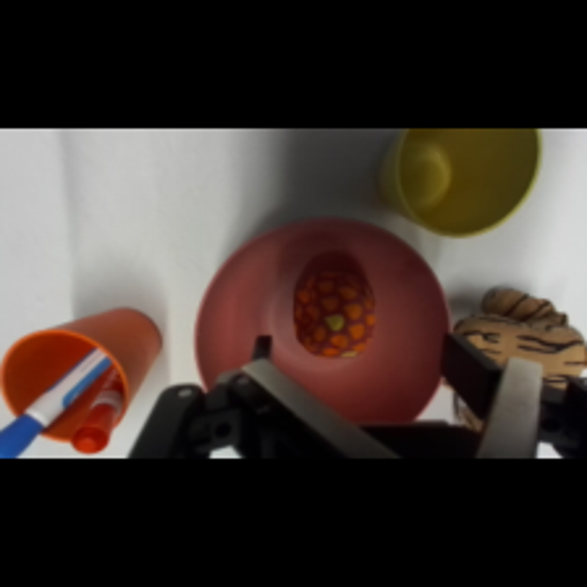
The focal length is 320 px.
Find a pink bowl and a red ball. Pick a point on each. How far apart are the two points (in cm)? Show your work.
Pink bowl: at (242, 315), depth ≈ 25.2 cm
Red ball: at (334, 307), depth ≈ 22.2 cm
Offset across the image ≈ 6.9 cm
Depth offset = 25.2 - 22.2 = 3.0 cm
Distance = √(offset across the image² + depth offset²) = √(6.9² + 3.0²) = 7.5 cm
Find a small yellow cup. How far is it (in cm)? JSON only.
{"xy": [465, 176], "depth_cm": 22.8}
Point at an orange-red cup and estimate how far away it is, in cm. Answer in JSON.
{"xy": [132, 336], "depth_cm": 22.8}
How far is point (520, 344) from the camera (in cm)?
21.2
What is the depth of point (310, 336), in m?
0.228
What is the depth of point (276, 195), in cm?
24.8
